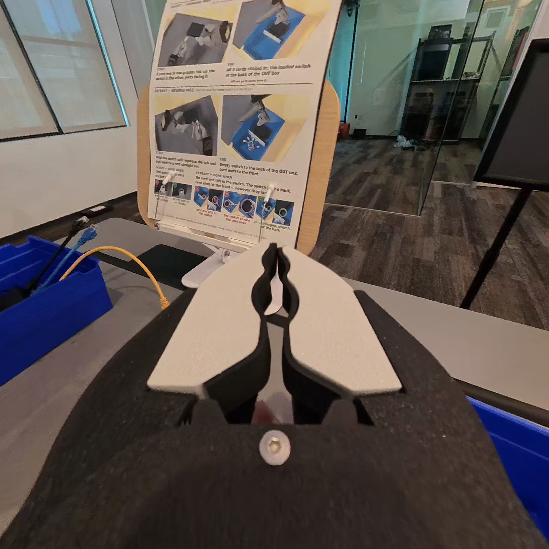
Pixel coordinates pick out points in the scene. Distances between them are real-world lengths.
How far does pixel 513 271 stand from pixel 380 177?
2.39m

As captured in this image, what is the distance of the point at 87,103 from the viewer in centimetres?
263.4

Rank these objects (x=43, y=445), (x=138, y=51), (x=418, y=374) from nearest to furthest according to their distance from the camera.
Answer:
(x=418, y=374) → (x=43, y=445) → (x=138, y=51)

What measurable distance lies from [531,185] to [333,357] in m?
0.93

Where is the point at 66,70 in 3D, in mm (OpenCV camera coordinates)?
(-1967, -1939, 2423)

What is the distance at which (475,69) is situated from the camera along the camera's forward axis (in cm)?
438.4

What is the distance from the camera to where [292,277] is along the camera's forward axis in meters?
0.10

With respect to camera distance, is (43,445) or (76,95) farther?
(76,95)

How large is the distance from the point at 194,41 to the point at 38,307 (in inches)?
17.10

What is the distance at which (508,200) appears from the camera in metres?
2.75

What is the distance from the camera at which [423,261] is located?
6.088 ft

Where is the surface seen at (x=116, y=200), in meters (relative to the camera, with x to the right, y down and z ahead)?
(-1.899, -0.902, 3.132)

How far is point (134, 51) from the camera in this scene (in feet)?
8.87

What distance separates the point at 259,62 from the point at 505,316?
1737mm

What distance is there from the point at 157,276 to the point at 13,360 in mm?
250

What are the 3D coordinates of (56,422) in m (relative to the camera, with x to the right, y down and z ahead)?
(-0.262, 0.177, 0.320)

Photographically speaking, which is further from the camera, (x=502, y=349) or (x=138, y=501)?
(x=502, y=349)

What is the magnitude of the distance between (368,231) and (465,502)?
242.2 cm

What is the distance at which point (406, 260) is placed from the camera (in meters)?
1.88

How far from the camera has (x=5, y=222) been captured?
227.7 cm

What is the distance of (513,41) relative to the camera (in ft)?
11.70

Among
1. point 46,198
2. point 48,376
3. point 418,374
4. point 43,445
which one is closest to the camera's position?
point 418,374

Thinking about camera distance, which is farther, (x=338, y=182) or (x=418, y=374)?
(x=338, y=182)
